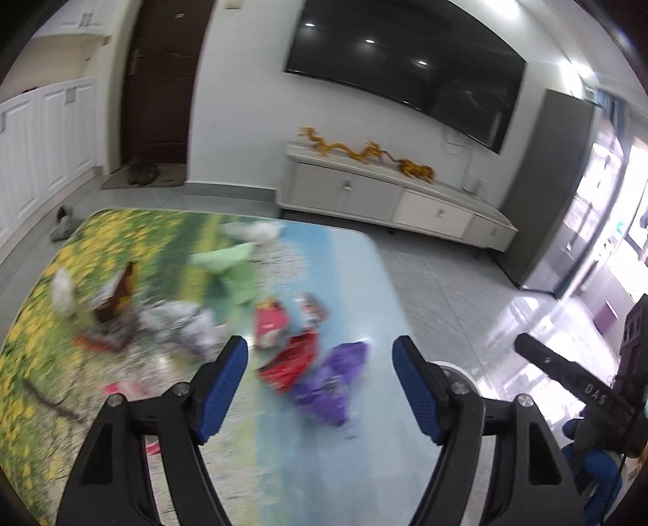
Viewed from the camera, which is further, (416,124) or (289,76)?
(416,124)

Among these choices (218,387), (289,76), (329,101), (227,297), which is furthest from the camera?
(329,101)

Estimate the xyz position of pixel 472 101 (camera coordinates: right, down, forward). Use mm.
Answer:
(970, -1097, 1080)

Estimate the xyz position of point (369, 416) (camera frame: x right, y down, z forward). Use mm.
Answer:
(48, 142, 214)

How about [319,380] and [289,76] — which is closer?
[319,380]

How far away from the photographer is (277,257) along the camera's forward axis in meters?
0.366

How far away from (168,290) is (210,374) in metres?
0.239

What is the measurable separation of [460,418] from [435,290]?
1.292m

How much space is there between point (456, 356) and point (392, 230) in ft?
3.151

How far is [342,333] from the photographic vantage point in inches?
11.35

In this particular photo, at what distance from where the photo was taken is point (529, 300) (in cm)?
147.2

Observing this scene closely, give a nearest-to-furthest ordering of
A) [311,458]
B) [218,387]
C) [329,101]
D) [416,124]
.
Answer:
[218,387]
[311,458]
[329,101]
[416,124]

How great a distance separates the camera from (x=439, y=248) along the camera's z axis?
1625 mm

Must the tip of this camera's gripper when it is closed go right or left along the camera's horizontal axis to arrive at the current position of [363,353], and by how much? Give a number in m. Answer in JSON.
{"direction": "right", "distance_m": 0.042}

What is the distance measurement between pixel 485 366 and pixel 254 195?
1.580m

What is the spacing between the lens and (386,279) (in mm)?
390

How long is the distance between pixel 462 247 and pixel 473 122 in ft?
3.237

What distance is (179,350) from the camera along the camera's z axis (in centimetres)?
19.4

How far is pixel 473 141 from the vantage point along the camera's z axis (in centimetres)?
133.5

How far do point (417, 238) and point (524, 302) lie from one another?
1027mm

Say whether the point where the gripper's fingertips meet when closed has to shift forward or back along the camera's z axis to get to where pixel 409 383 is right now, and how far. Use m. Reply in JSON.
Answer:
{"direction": "back", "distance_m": 0.041}

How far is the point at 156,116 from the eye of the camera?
1.434m

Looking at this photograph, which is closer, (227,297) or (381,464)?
(381,464)

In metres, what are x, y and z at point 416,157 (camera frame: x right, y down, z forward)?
(0.623, -0.750, 1.407)

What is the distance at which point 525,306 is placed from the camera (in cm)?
137.7

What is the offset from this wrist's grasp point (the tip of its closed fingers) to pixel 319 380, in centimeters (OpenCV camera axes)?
(0.0, 5.1, 5.4)

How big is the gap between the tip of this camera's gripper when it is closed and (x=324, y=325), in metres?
0.163
